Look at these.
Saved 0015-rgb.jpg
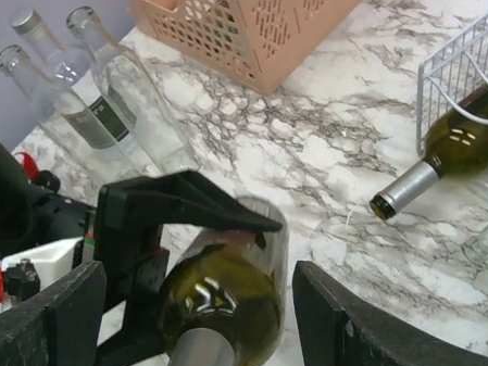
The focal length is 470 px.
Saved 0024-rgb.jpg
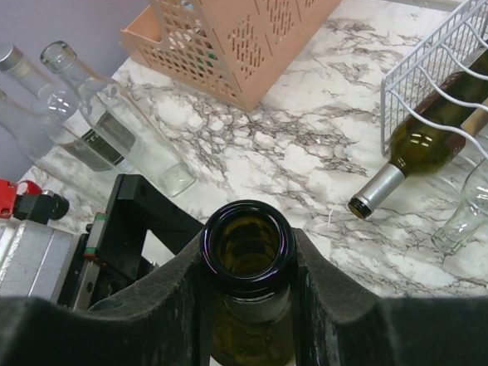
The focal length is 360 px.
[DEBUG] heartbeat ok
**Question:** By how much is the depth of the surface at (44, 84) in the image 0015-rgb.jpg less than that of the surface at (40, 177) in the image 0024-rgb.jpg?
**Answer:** 17.6 cm

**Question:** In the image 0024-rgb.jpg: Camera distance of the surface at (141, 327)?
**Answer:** 6.1 cm

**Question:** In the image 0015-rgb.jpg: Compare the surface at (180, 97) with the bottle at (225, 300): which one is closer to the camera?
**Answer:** The bottle at (225, 300)

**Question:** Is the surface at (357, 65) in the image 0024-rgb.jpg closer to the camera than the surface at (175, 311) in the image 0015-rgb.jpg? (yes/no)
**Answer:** No

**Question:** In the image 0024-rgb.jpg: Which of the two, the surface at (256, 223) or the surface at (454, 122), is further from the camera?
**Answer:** The surface at (454, 122)

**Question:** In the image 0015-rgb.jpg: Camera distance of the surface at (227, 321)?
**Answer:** 23.4 cm

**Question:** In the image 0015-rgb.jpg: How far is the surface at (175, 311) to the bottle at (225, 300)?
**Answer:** 2.7 cm

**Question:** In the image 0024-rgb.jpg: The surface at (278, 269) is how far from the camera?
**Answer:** 11.2 cm

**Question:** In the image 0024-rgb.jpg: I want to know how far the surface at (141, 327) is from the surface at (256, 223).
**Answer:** 7.0 cm

